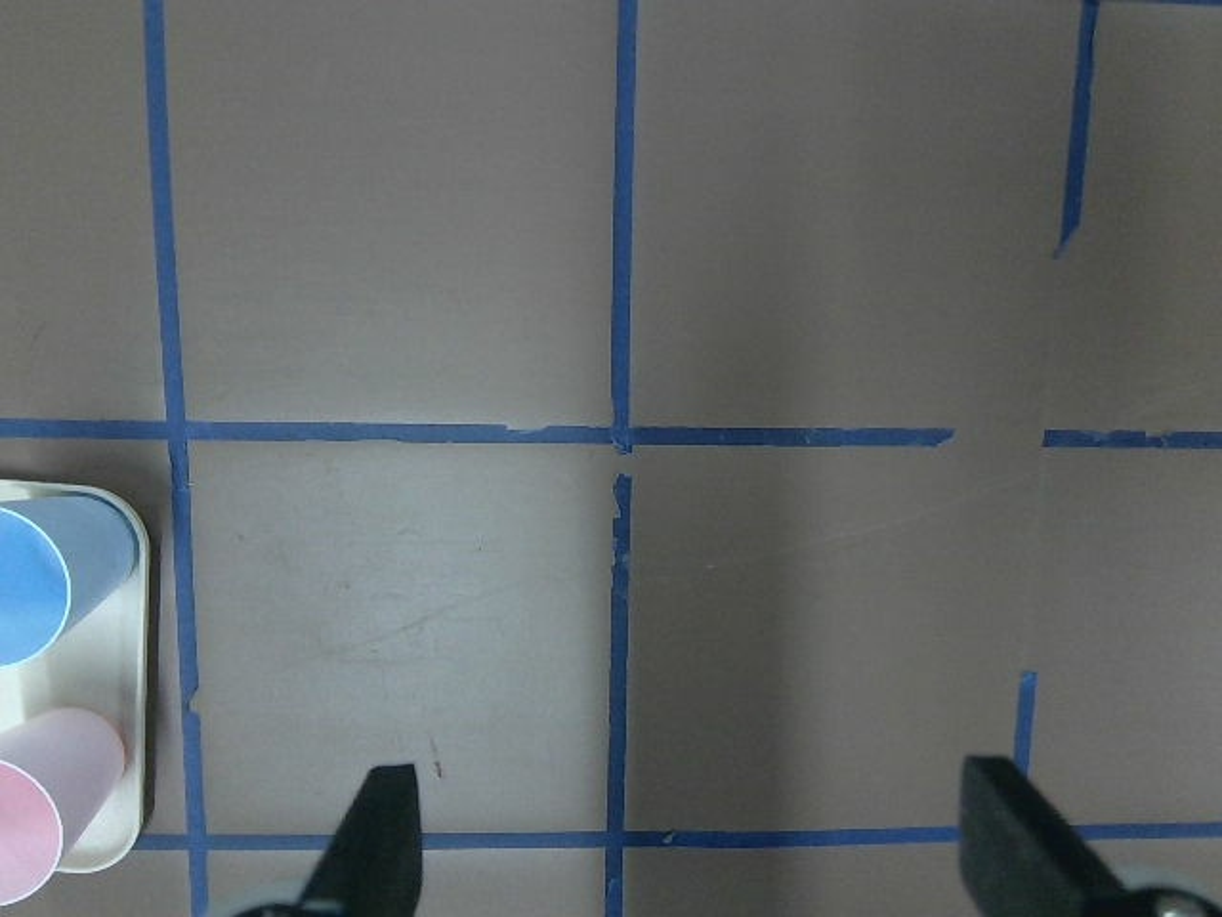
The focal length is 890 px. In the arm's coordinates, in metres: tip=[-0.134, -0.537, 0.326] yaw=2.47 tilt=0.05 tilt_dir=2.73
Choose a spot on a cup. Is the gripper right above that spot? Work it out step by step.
Cup: at (62, 759)
Going straight down, the gripper lands at: (612, 506)
Error right in the image ~ -0.280 m
Error up in the image ~ -0.111 m
Image right, in the arm's axes = (cos(yaw), sin(yaw)) = (cos(2.47), sin(2.47)) = (-0.783, 0.622)
Image up, in the arm's axes = (-sin(yaw), cos(yaw)) = (-0.622, -0.783)
Move = error right * image right + error up * image up = -0.280 * (-0.783, 0.622) + (-0.111) * (-0.622, -0.783) = (0.288, -0.087) m
New position = tip + move = (-0.134, -0.537) + (0.288, -0.087) = (0.154, -0.624) m
Length of the move = sqrt(0.288**2 + (-0.087)**2) = 0.301 m
Lined up (within 0.02 m)? 0.301 >= 0.02, so no
